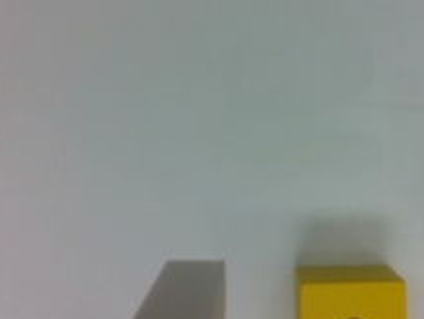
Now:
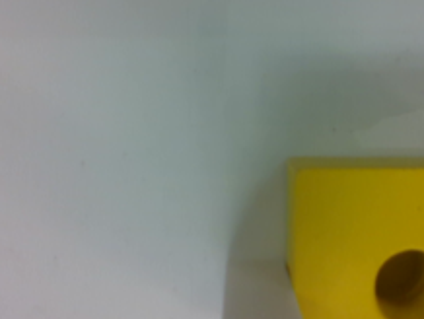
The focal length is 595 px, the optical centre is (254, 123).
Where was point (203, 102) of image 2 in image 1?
[258, 241]
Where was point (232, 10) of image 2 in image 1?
[271, 197]
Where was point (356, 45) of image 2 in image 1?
[331, 212]
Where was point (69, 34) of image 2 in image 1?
[195, 211]
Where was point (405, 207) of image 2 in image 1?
[351, 298]
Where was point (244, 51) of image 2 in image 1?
[277, 217]
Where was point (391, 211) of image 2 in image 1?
[345, 300]
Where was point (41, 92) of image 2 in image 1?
[183, 239]
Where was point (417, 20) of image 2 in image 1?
[359, 200]
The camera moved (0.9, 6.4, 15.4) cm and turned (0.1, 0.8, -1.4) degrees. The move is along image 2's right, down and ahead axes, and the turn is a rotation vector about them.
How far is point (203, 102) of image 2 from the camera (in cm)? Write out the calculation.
Same point in image 1: (258, 241)
Lens distortion: small
Without the rotation = (258, 241) rotated by (-0.1, -0.8, 1.4) degrees = (247, 242)
Shift in y = 242 - 102 = 140 px
Pixels from centre = 242 - 123 = 119 px
Depth = (focal length × move down - pixels from centre × move ahead) / shift = (595 × 6.4 - 119 × 15.4) / 140 = (3808 - 1832.6) / 140 = 1975.4 / 140 = 14.1 cm
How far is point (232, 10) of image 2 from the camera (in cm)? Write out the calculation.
Same point in image 1: (271, 197)
Lens distortion: small
Without the rotation = (271, 197) rotated by (-0.1, -0.8, 1.4) degrees = (261, 198)
Shift in y = 198 - 10 = 188 px
Pixels from centre = 198 - 123 = 75 px
Depth = (focal length × move down - pixels from centre × move ahead) / shift = (595 × 6.4 - 75 × 15.4) / 188 = (3808 - 1155) / 188 = 2653 / 188 = 14.1 cm
